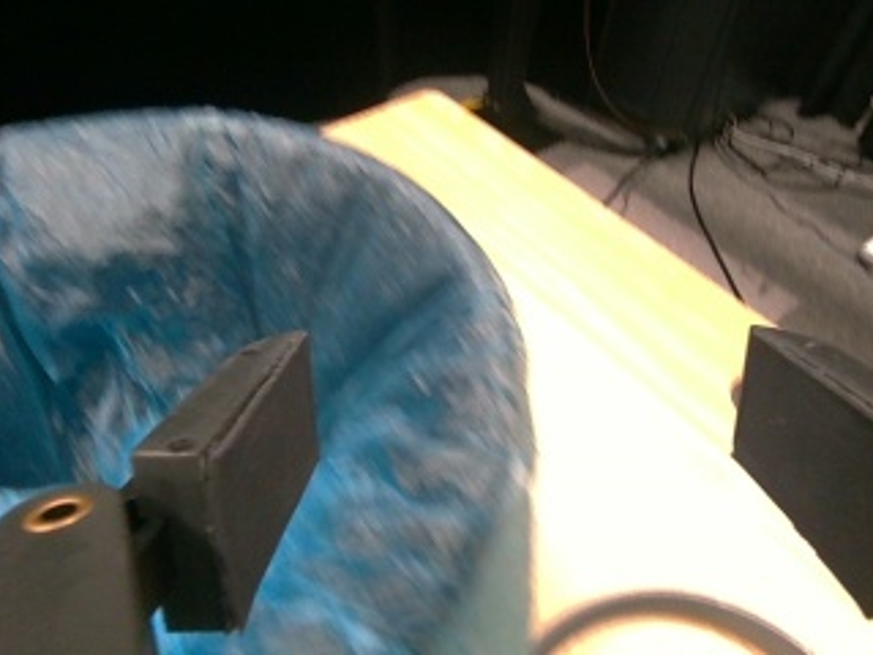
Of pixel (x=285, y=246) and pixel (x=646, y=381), pixel (x=646, y=381) is lower.
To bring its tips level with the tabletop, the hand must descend 0.32 meters.
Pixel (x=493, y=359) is 0.27 meters above the tabletop.
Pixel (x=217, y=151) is 0.26 meters above the tabletop.
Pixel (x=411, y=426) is 0.26 meters above the tabletop.
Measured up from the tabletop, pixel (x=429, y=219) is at 0.27 meters.
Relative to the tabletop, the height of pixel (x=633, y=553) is 0.00 meters.
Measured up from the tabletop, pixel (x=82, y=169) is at 0.26 meters.
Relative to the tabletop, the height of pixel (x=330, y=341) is 0.21 meters.
